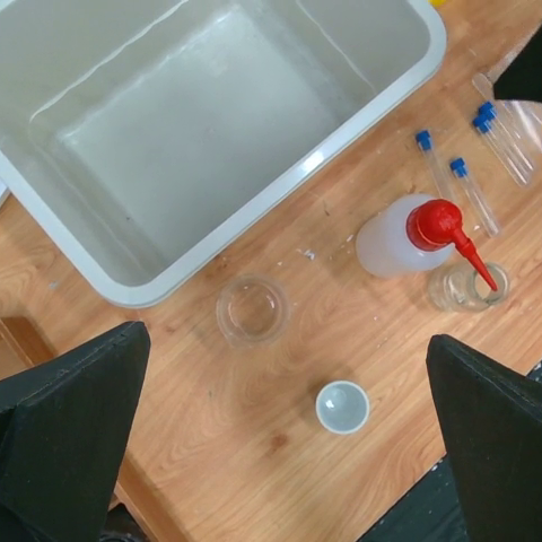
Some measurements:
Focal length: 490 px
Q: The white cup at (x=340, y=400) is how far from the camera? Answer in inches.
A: 17 in
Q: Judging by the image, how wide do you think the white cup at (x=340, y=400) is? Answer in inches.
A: 2 in
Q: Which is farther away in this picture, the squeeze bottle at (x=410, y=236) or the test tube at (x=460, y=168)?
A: The test tube
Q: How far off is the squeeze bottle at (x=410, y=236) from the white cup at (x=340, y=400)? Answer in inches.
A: 6 in
